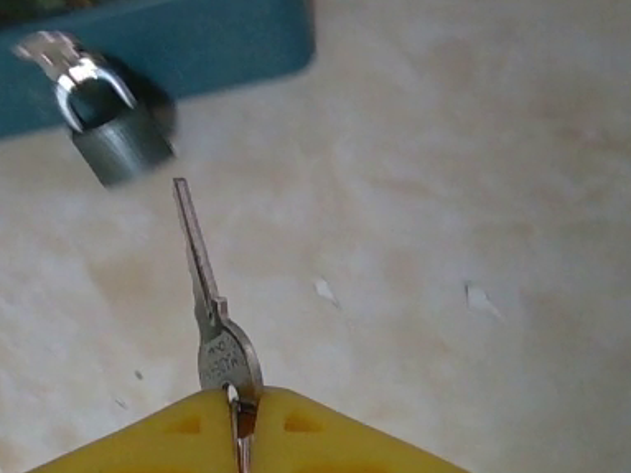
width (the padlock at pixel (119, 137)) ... 0.027 meters
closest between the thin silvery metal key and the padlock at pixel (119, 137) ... The thin silvery metal key
